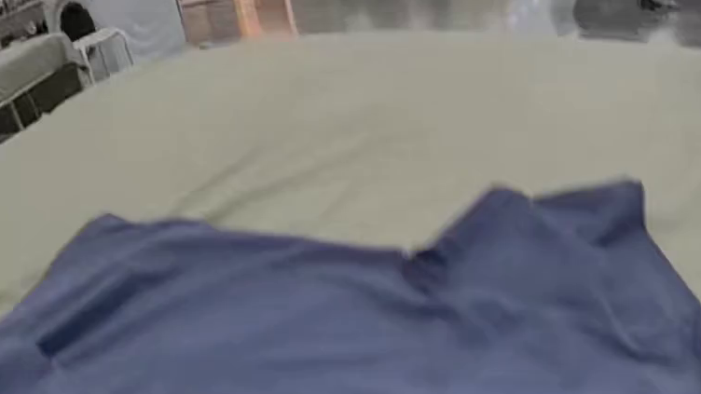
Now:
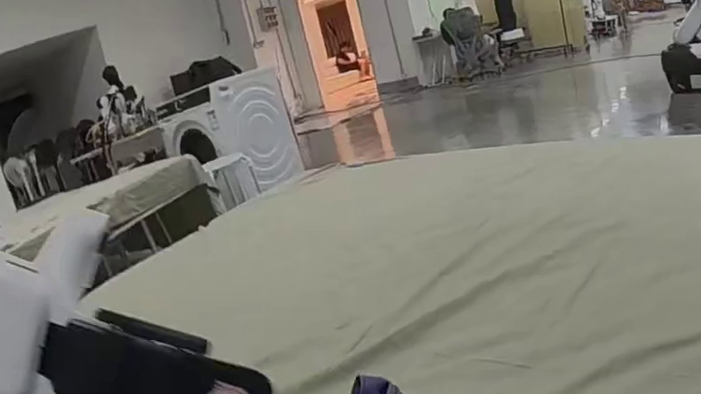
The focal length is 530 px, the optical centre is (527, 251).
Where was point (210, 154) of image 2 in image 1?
[86, 29]
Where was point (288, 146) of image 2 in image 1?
[171, 19]
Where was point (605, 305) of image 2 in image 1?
[351, 233]
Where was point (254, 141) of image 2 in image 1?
[136, 13]
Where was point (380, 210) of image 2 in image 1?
[200, 102]
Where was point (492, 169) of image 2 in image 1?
[325, 58]
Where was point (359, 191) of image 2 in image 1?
[193, 77]
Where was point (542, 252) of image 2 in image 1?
[321, 162]
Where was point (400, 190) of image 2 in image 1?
[229, 78]
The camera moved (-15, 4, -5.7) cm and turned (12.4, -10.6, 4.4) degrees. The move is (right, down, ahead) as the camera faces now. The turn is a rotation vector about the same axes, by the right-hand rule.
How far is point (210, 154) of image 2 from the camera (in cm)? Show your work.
Same point in image 1: (86, 29)
Lens distortion: too large to triangulate
Estimated depth ≈ 264.1 cm
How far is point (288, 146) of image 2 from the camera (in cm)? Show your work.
Same point in image 1: (171, 19)
Lens distortion: too large to triangulate
Estimated depth ≈ 304.2 cm
